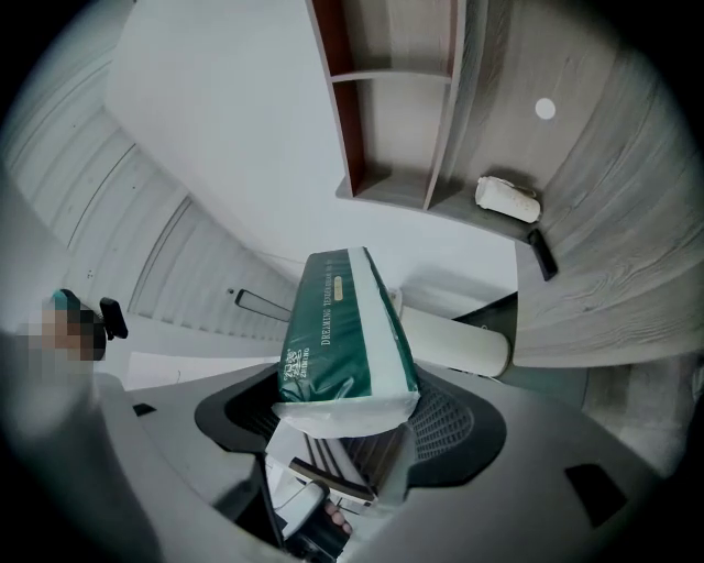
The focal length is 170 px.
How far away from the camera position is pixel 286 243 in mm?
1252

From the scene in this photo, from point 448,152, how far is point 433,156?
4.4 centimetres

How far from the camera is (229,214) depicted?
108.5 centimetres

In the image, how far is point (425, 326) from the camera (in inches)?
34.26

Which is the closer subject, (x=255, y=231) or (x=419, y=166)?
(x=419, y=166)

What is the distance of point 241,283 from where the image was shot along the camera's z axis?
1761 mm

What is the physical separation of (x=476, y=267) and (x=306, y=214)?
3.051 feet

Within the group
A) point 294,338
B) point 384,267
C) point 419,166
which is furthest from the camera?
point 384,267

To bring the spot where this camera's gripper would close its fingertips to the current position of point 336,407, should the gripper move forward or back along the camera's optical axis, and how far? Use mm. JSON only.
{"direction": "back", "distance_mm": 35}

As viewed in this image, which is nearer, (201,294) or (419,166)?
(419,166)

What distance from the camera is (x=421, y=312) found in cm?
94.2

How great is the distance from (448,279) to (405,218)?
1.812 feet

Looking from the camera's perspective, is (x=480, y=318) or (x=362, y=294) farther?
(x=480, y=318)

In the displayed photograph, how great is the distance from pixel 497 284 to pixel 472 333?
0.32 m

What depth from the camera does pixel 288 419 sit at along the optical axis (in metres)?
0.08

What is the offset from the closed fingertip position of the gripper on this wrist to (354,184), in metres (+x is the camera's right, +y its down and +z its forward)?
(0.014, -0.337, 0.338)

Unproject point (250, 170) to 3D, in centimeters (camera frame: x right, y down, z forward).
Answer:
(-47.0, -50.7, 60.9)

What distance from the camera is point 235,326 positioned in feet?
5.85

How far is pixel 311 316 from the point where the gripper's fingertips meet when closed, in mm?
36

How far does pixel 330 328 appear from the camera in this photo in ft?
0.34

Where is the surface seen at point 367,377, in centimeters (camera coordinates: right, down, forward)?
(0.8, 5.1, 8.0)

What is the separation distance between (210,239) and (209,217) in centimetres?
21.0

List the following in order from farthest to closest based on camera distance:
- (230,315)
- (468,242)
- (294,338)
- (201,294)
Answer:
1. (230,315)
2. (201,294)
3. (468,242)
4. (294,338)

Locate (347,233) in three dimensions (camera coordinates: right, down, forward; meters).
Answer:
(-0.029, -0.258, 0.881)

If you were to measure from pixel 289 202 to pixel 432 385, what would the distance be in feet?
2.97

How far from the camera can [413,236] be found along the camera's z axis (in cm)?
72.3

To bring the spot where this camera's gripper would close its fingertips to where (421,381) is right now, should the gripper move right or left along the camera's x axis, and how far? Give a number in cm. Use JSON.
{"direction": "right", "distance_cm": 4.5}
